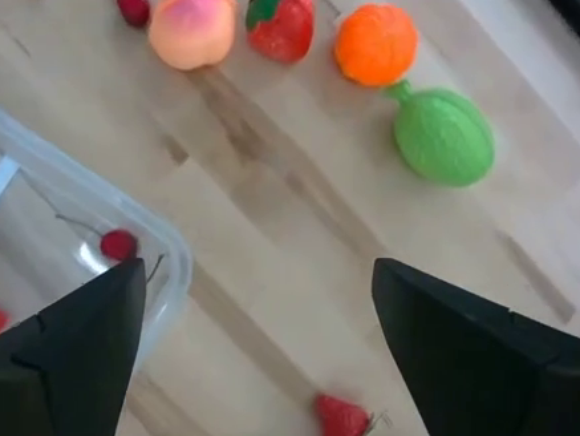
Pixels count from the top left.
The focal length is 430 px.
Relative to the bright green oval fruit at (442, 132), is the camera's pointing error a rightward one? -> No.
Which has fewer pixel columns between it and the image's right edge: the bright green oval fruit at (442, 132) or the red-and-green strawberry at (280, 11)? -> The bright green oval fruit.
